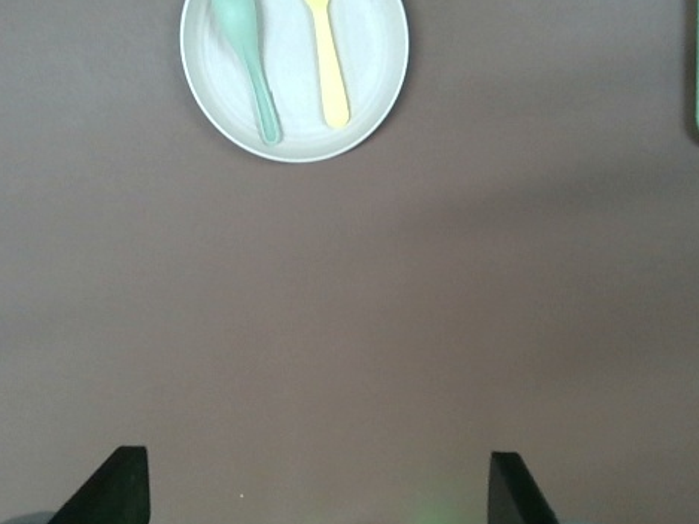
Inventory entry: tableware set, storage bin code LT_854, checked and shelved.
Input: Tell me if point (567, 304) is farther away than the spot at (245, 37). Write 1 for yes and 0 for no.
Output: 1
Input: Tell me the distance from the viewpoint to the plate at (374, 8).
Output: 0.510 m.
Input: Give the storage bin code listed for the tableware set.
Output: The storage bin code is LT_854.
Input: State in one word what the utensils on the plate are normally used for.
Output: Eating
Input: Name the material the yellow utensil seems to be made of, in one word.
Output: Plastic
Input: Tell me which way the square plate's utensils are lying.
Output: The plate is round, not square.
